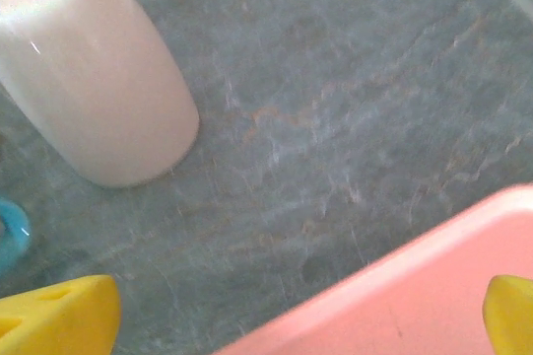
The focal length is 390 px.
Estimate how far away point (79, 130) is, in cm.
18.4
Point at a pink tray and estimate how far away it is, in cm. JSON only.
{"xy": [398, 325], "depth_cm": 16.0}
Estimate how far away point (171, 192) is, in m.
0.21
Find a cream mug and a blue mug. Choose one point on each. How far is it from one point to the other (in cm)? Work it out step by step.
Cream mug: at (74, 49), depth: about 15.6 cm
Blue mug: at (13, 246), depth: about 17.6 cm
Offset across the image: about 9.4 cm
Depth offset = 17.6 - 15.6 = 2.0 cm
Total distance = sqrt(offset across the image^2 + depth offset^2) = sqrt(9.4^2 + 2.0^2) = 9.6 cm
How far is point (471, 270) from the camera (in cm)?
17.0
